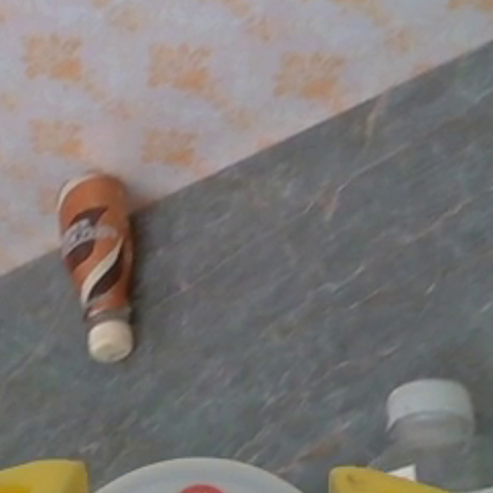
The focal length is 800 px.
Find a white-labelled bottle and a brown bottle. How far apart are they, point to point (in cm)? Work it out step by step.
White-labelled bottle: at (435, 447), depth ~ 36.1 cm
Brown bottle: at (92, 201), depth ~ 66.2 cm
Offset in the image plane ~ 23.7 cm
Depth offset = 66.2 - 36.1 = 30.1 cm
Total distance = sqrt(offset in the image plane**2 + depth offset**2) = sqrt(23.7**2 + 30.1**2) = 38.3 cm
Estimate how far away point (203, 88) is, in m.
0.595
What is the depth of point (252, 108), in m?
0.606
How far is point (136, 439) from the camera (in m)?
0.561
